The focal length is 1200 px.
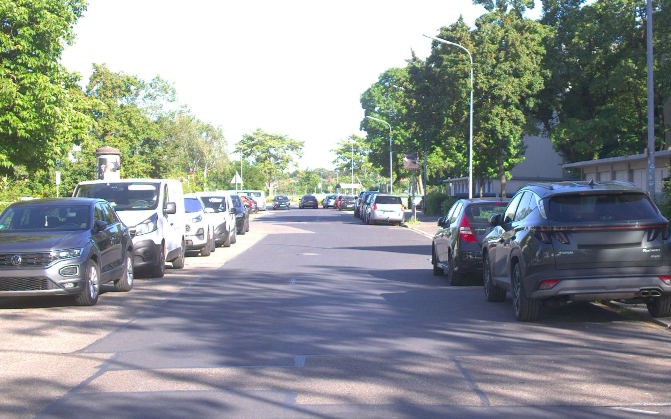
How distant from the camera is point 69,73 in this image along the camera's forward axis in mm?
28437

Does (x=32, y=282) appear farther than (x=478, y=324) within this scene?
Yes

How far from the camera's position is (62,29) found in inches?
1085

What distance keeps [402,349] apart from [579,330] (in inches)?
106

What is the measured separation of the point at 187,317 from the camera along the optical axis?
15687mm

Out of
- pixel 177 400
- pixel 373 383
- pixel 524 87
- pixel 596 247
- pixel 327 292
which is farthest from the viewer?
pixel 524 87

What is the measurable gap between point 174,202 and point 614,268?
1170cm

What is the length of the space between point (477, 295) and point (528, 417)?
10236 mm

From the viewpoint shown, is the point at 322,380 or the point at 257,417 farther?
the point at 322,380

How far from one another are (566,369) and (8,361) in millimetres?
5332

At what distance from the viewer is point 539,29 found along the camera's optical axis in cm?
5734

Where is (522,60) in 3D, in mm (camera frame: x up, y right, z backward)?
(6885, 9075, -57295)

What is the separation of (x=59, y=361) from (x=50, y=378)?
1.23 m

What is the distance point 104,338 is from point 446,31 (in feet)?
154

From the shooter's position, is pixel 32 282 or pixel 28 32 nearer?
pixel 32 282

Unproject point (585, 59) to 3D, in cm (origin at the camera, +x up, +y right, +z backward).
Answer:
(698, 1216, -5773)

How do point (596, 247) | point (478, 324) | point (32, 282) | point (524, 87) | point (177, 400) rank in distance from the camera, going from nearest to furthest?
point (177, 400) < point (596, 247) < point (478, 324) < point (32, 282) < point (524, 87)

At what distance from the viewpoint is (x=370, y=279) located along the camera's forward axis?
22525 mm

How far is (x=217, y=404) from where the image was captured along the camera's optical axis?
8927 mm

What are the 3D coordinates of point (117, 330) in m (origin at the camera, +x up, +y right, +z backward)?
(-1.48, -2.56, -14.19)

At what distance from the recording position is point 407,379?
10.1 m

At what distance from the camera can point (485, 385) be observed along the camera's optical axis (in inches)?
392

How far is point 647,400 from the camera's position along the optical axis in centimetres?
916
